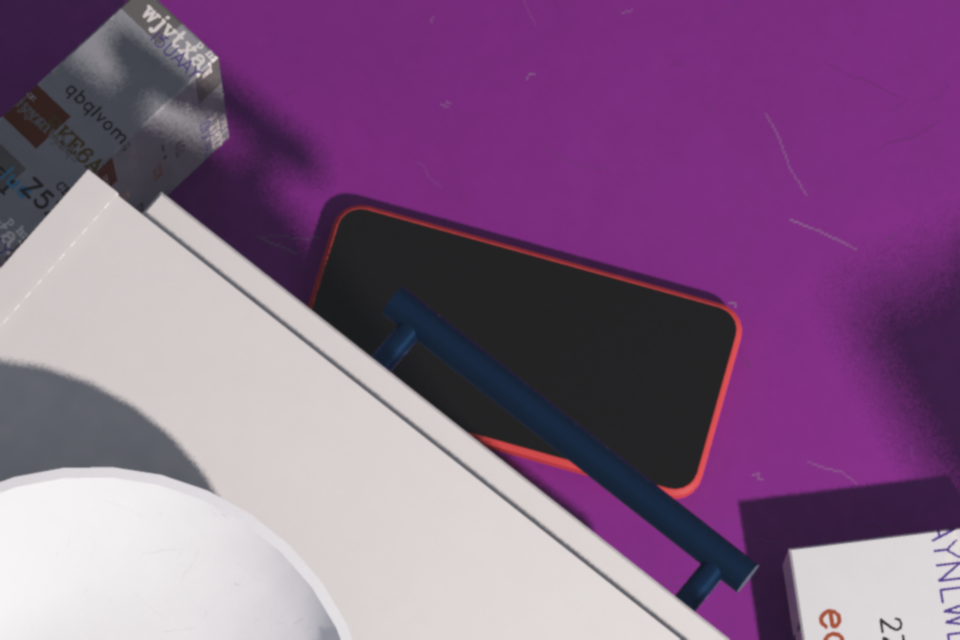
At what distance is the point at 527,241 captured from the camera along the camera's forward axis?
1.504m

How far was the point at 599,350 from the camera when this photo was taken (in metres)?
1.484

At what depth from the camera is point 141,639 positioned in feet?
3.892

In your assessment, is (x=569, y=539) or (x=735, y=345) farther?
(x=735, y=345)

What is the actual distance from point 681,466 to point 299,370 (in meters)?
0.289

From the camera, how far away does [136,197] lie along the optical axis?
147.8cm

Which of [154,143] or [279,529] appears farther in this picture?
[154,143]

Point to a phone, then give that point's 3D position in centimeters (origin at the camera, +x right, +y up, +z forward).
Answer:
(546, 333), at (2.4, -0.5, 148.6)

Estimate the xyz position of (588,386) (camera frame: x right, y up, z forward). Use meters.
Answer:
(0.038, -0.024, 1.480)

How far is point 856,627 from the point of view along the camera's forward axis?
143.8cm

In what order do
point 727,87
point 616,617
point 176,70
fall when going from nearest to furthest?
1. point 616,617
2. point 176,70
3. point 727,87

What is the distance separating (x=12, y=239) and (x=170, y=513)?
0.261 metres

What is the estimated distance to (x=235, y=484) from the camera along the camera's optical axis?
120.4 centimetres

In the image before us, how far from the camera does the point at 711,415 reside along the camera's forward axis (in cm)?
147.8

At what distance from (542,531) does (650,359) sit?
28.9 cm

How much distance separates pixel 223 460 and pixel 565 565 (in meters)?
0.103

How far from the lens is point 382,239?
4.904 feet

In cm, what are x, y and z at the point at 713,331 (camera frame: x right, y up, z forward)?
(8.3, -0.4, 148.7)
